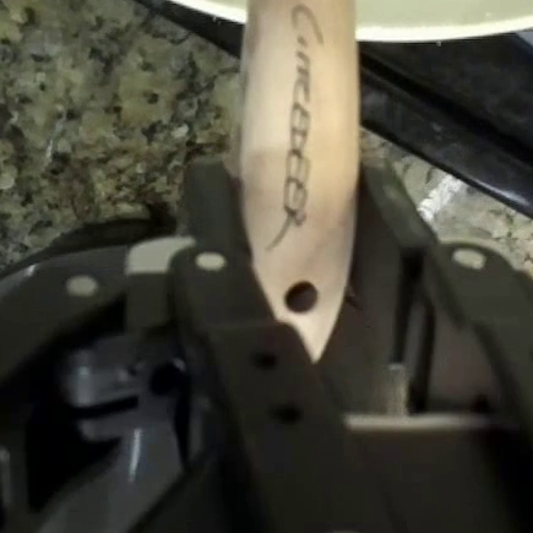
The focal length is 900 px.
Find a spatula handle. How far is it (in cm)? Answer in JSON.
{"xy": [303, 68], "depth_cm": 16.1}
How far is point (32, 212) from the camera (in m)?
0.407
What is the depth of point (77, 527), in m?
0.248
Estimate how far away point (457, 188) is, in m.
0.382
